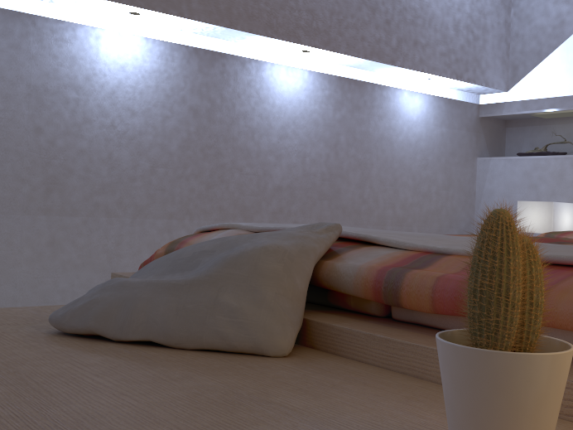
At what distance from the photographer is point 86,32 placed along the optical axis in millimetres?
3201

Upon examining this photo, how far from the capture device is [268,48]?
3.75 m

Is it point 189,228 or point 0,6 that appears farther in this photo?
point 189,228

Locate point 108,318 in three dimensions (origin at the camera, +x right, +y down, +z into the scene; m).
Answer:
(-0.32, 0.19, 1.37)

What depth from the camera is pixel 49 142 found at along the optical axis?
3.13 m

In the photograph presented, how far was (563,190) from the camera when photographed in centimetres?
431

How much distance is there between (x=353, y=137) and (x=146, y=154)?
4.22ft

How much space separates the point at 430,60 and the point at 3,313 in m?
3.14

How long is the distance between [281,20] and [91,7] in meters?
0.90

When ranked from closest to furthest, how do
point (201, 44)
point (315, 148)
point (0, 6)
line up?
point (0, 6) < point (201, 44) < point (315, 148)

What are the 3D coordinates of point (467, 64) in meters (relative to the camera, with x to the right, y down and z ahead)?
(1.10, -0.92, 4.39)

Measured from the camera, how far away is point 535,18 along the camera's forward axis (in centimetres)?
449

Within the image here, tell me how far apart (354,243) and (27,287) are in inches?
75.3

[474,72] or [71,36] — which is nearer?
[71,36]

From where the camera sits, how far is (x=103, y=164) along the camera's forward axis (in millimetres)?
3274

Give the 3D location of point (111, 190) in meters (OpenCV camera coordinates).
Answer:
(-0.78, -0.11, 3.30)

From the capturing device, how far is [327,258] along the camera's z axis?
1554mm

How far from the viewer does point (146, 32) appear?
11.0 feet

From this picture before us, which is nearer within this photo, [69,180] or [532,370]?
[532,370]

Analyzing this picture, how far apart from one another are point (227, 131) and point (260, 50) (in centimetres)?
46

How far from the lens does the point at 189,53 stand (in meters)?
3.50

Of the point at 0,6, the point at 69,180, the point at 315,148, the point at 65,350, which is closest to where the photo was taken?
the point at 65,350

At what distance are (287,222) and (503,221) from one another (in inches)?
125
